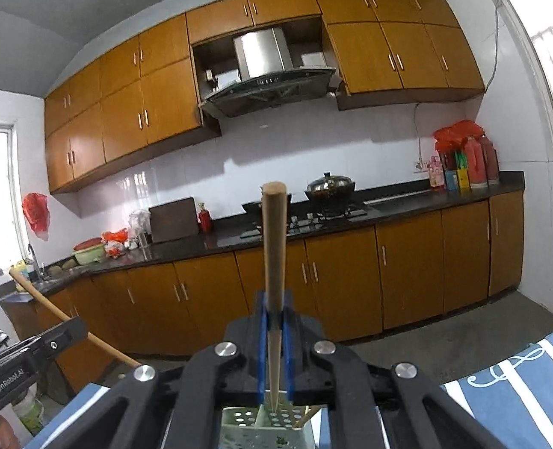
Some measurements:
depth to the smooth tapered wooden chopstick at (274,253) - 0.3 feet
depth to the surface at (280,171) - 6.2 feet
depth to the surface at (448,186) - 5.3 feet
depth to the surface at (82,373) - 3.8 feet
